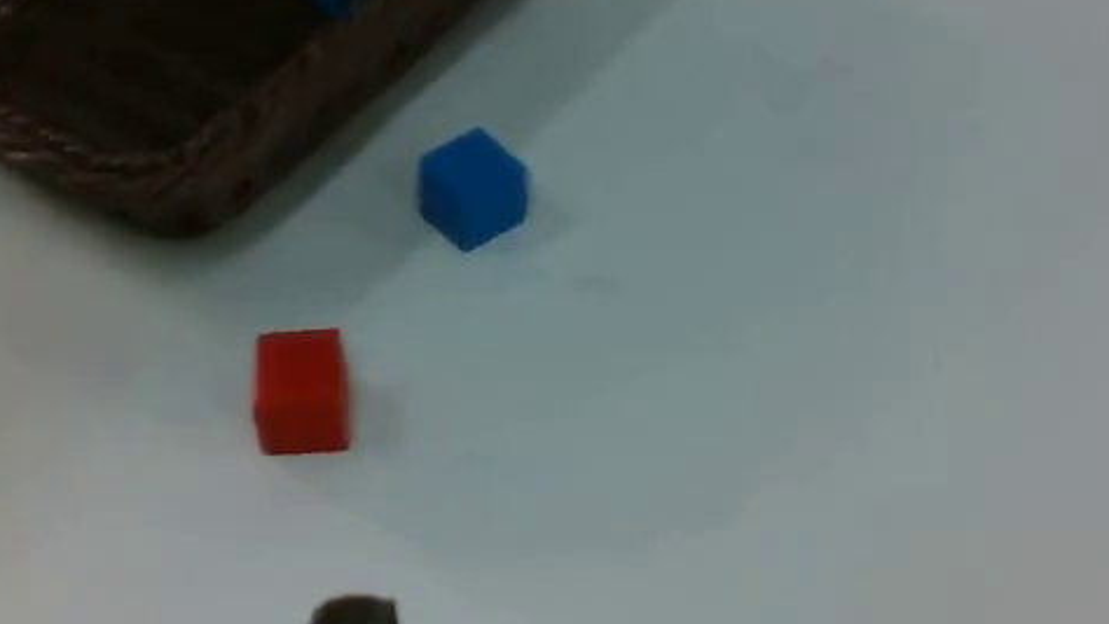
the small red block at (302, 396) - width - 29 mm.
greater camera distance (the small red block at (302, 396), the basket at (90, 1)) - The basket.
